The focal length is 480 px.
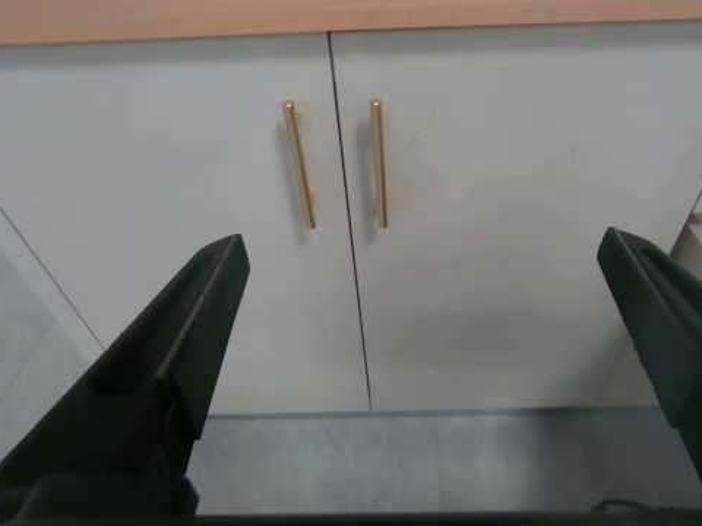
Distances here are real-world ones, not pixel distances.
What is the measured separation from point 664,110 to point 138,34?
48.5 cm

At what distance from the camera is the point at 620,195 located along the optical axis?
50.1 cm

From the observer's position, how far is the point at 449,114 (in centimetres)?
44.6

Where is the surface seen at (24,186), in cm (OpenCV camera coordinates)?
(-34.8, -8.2, 52.7)

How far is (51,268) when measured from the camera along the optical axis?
608 mm

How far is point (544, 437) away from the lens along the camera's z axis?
853 mm

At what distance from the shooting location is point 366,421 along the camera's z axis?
91.5cm

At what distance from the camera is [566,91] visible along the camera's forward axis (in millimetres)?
424

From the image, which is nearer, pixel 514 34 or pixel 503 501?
pixel 514 34

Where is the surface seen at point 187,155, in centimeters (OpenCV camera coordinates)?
(-16.4, -10.9, 49.0)

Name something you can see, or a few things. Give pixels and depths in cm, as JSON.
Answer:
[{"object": "cupboard doors", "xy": [511, 219], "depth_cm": 53.0}]

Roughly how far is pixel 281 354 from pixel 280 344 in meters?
0.024

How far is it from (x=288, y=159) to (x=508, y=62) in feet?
0.753

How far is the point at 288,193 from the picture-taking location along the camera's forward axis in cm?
51.7

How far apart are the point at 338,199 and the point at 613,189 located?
30.3 cm

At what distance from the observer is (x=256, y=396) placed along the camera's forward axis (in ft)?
2.613

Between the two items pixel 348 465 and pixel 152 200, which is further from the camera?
pixel 348 465
